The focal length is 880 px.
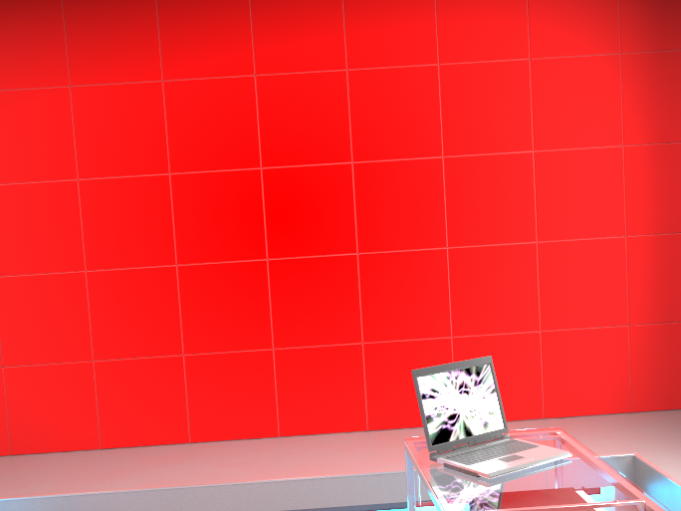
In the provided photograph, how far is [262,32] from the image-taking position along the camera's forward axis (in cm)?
480

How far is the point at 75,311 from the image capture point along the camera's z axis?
480 cm

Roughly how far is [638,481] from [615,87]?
2130 mm

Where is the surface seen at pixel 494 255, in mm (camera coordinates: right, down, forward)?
(852, 2, 4943)

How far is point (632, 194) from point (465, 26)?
1.31 metres

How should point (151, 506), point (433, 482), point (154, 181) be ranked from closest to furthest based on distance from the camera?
1. point (433, 482)
2. point (151, 506)
3. point (154, 181)

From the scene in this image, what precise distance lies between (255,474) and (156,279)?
1.26 m

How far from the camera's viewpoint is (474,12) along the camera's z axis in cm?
488

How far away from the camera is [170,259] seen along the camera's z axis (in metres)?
4.82

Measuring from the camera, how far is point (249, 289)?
15.9ft

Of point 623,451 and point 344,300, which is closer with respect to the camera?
point 623,451

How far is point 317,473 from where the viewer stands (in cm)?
418

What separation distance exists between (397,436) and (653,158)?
82.1 inches

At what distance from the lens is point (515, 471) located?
2.58m

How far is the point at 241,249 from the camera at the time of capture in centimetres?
485

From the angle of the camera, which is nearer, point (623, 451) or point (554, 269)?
point (623, 451)

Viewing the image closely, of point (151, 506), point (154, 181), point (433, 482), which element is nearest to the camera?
point (433, 482)

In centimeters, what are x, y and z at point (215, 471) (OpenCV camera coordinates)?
(-62, 107, 430)

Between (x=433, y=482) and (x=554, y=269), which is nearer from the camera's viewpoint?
(x=433, y=482)

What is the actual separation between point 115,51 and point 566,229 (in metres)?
2.64

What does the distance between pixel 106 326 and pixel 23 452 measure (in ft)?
2.79

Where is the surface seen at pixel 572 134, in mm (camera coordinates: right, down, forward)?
(1276, -660, 4943)

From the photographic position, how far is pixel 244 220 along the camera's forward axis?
4839 millimetres
